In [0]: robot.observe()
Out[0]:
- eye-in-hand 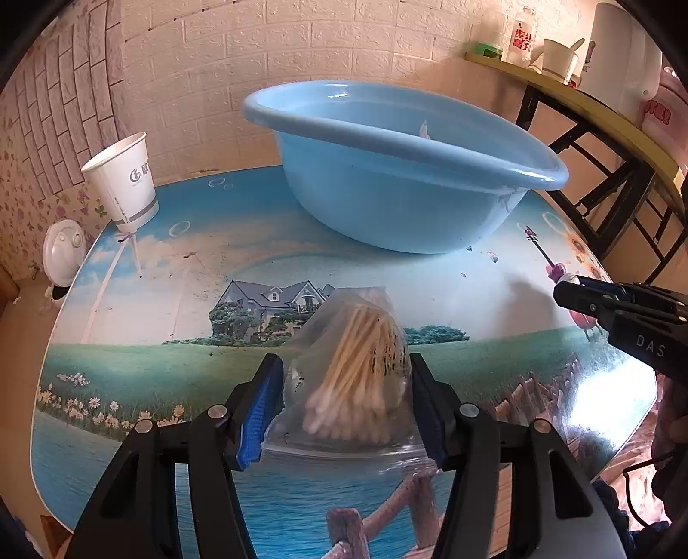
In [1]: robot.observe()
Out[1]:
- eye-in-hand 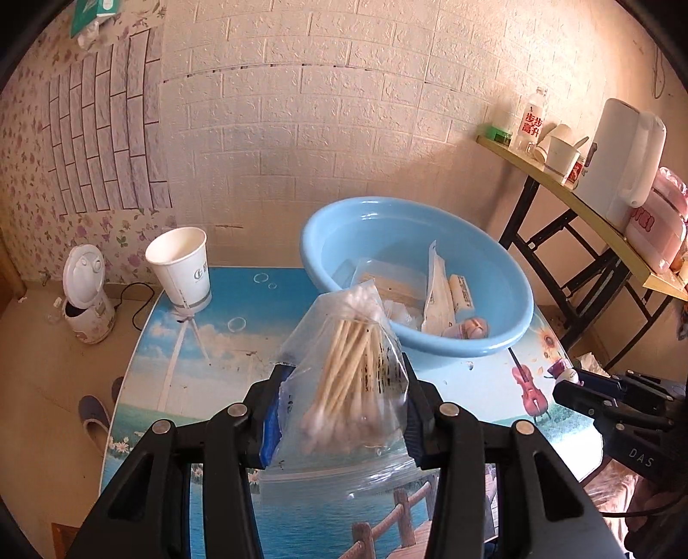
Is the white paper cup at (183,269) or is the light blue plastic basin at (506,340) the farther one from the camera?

the white paper cup

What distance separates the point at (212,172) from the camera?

62.0 cm

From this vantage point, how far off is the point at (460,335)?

23.8 cm

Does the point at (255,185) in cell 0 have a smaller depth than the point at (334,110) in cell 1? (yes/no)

yes

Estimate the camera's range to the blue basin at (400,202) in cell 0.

13.1 cm

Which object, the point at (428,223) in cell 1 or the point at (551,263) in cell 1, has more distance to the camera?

the point at (551,263) in cell 1

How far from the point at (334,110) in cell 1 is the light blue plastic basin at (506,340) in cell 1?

62.4 cm

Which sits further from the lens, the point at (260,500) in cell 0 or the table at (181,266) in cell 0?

the table at (181,266) in cell 0

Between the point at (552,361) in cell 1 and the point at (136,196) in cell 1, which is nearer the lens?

the point at (552,361) in cell 1

